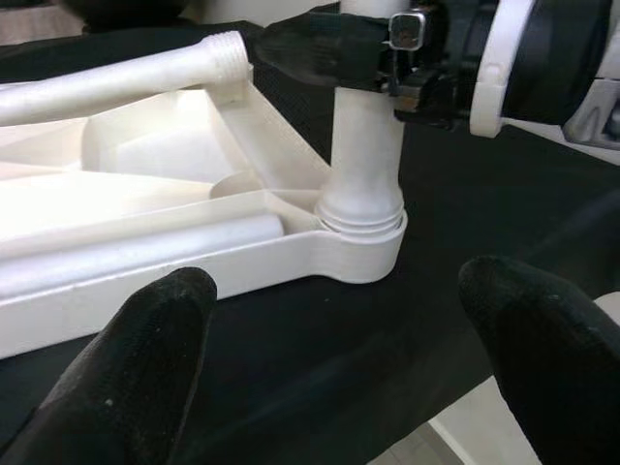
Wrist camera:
The corner socket at (361, 260) and the spot at pixel (32, 23) differ in depth, and the closer of them is the corner socket at (361, 260).
The camera's distance to the spot at pixel (446, 242) is greater than its distance to the spot at pixel (263, 424) by 9.9 centimeters.
When the spot at pixel (296, 314) and the spot at pixel (139, 123) are compared by distance to the camera, the closer is the spot at pixel (296, 314).
The image puts the spot at pixel (507, 335) at a depth of 8.0 centimeters.
